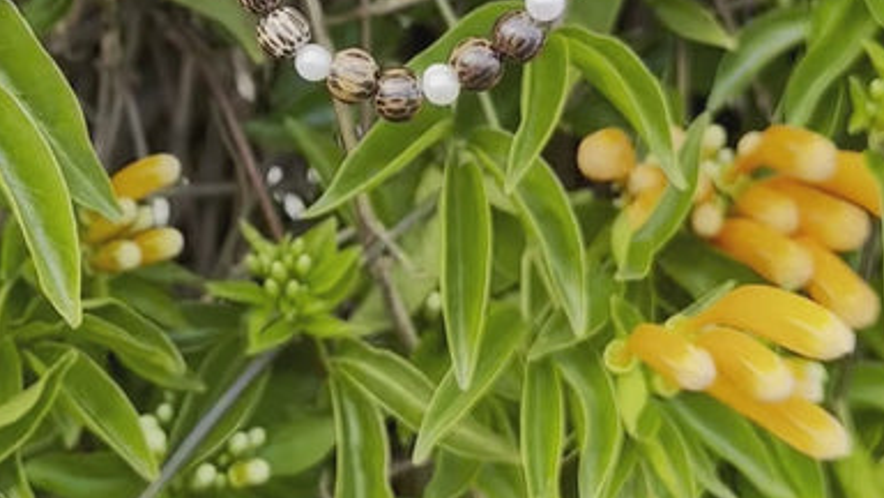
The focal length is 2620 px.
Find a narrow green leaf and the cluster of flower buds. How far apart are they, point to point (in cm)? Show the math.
Narrow green leaf: pixel (24, 180), depth ≈ 41.3 cm
Cluster of flower buds: pixel (779, 243), depth ≈ 46.7 cm
Difference in the image plane ≈ 12.8 cm
Depth difference = 46.7 - 41.3 = 5.4 cm
Distance = √(difference in the image plane² + depth difference²) = √(12.8² + 5.4²) = 13.9 cm
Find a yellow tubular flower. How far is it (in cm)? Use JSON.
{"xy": [779, 321], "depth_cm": 45.3}
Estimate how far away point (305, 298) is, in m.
0.48
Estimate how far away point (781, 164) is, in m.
0.47
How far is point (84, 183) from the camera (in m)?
0.42
